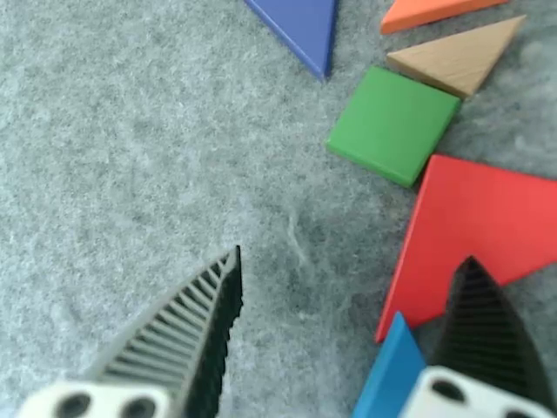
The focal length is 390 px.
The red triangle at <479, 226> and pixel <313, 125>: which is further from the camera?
Pixel <313, 125>

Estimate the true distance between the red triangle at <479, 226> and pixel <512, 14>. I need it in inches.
Approximately 3.3 in

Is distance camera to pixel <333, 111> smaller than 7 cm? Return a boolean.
False

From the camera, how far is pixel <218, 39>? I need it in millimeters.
Approximately 177 mm

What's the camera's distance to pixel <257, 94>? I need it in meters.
Approximately 0.167 m

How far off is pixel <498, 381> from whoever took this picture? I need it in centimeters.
Approximately 6.9 cm

